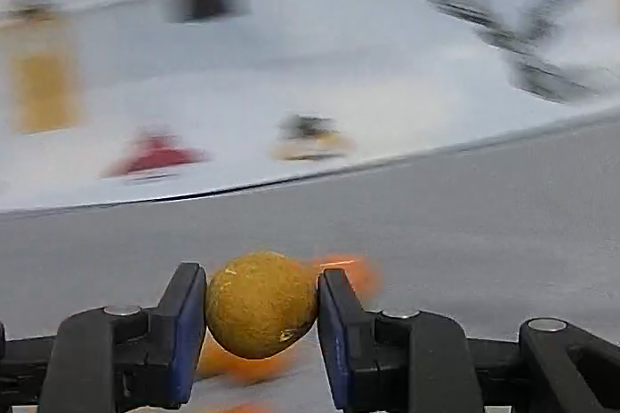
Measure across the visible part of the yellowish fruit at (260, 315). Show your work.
Actual size ≈ 2.2 cm
Edges: (258, 360), (264, 251)
Size in the image = √((264 − 258)² + (360 − 251)²) = 109 px
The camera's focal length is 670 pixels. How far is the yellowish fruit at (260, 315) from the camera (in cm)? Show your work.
Distance = focal length × actual size / size in the image = 670 × 2.2 / 109 = 13.5 cm
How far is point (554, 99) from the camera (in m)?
0.574
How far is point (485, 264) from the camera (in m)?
0.402
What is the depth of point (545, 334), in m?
0.090
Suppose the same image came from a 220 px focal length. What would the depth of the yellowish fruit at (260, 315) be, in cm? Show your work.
Distance = focal length × actual size / size in the image = 220 × 2.2 / 109 = 4.4 cm
